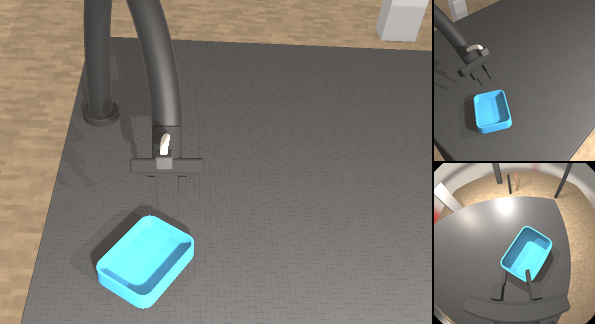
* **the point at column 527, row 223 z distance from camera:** 280 millimetres
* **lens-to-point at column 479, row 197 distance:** 1636 millimetres
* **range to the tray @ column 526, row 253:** 248 millimetres
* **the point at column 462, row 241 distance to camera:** 281 millimetres
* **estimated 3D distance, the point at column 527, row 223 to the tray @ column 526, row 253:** 129 millimetres
